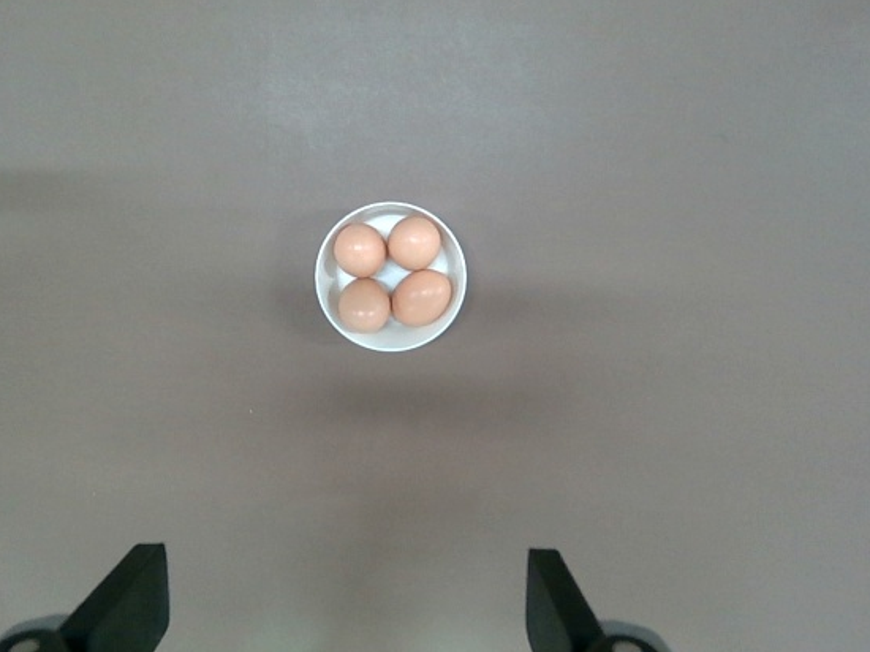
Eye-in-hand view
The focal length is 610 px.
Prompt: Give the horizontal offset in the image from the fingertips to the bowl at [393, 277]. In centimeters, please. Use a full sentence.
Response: The off-center distance of the bowl at [393, 277] from the gripper centerline is 1.4 cm to the right.

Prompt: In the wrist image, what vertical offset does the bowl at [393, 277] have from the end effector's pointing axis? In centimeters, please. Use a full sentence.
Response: In the gripper frame, the bowl at [393, 277]'s up/down displacement from the approach line is 6.9 cm up.

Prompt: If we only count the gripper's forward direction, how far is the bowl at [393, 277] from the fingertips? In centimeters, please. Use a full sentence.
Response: The axial distance from the jaws to the bowl at [393, 277] is 35.2 cm.

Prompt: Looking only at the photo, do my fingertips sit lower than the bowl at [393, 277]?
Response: Yes.

